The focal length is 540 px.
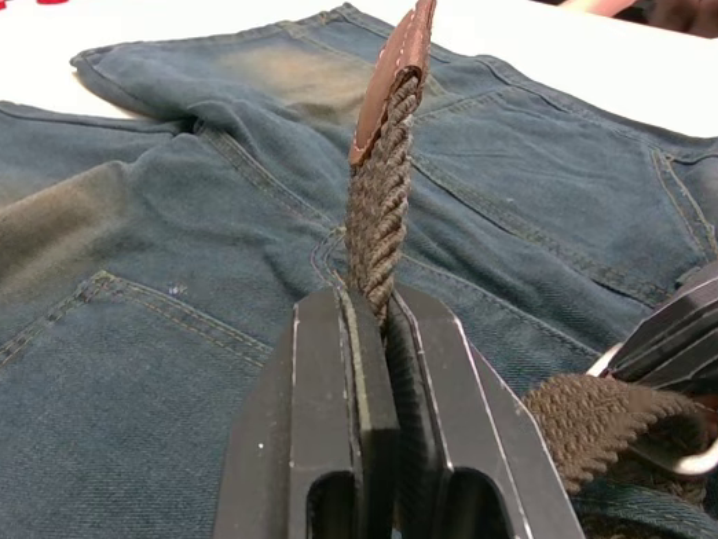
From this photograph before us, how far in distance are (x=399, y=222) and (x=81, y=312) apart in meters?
0.185

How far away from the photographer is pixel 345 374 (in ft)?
0.223

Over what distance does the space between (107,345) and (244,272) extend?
0.065 meters

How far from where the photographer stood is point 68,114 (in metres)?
0.365

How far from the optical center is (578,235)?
288mm

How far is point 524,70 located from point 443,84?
0.367ft

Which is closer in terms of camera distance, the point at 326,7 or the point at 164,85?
the point at 164,85

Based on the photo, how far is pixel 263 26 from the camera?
53.3 cm

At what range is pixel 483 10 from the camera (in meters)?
0.651

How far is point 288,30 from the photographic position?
52.8 centimetres

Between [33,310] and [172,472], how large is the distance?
10.2cm

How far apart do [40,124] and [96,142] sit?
55mm

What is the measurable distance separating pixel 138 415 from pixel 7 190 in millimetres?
180

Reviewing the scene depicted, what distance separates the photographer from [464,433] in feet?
0.200

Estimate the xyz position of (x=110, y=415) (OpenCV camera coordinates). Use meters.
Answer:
(-0.089, 0.052, 0.190)

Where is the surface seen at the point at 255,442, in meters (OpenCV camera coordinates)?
(-0.012, 0.020, 0.061)

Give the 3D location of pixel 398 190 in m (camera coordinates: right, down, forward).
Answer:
(0.006, -0.013, 0.089)

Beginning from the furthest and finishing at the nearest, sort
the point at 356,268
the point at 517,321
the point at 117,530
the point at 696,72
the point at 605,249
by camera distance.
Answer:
the point at 696,72
the point at 605,249
the point at 517,321
the point at 117,530
the point at 356,268

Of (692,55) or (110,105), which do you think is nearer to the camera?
(110,105)

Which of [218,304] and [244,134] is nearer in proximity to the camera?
[218,304]

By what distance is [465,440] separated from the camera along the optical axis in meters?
0.060

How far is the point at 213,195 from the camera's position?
0.286 m

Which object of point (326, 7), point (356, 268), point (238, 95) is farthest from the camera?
point (326, 7)
